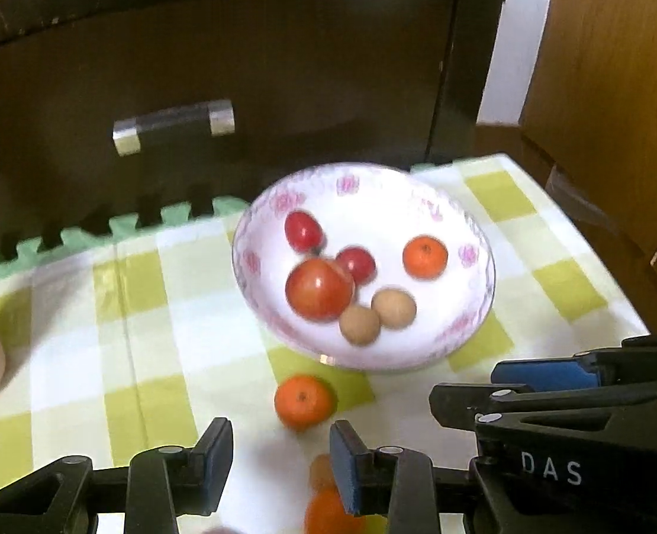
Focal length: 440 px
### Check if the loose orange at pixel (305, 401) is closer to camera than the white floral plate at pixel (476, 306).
yep

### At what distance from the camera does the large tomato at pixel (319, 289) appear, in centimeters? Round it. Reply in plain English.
The large tomato at pixel (319, 289) lies at roughly 27 centimeters from the camera.

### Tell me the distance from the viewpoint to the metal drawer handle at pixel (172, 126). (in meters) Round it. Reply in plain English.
The distance from the camera to the metal drawer handle at pixel (172, 126) is 0.30 meters.

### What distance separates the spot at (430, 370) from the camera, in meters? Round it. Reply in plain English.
Looking through the camera, the spot at (430, 370) is about 0.29 meters away.

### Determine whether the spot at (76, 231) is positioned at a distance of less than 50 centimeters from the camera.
yep

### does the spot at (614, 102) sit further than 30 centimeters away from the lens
yep

